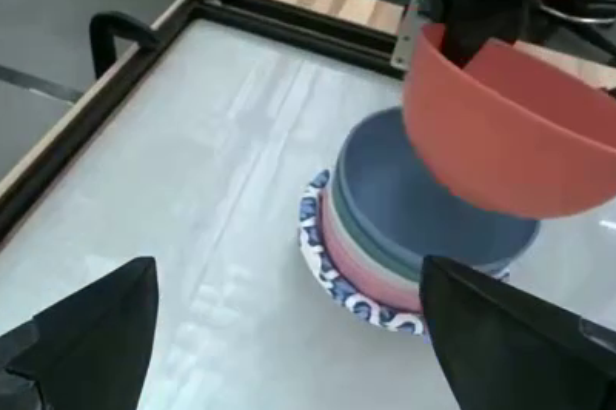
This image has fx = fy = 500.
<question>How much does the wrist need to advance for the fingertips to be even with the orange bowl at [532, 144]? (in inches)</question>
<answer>6.1 in</answer>
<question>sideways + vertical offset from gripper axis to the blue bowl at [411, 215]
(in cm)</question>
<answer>right by 12.4 cm, then down by 9.6 cm</answer>
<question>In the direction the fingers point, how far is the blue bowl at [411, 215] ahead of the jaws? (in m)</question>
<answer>0.274 m</answer>
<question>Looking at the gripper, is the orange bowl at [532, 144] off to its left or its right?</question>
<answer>right</answer>
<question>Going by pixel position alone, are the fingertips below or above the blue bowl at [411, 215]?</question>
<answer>below</answer>
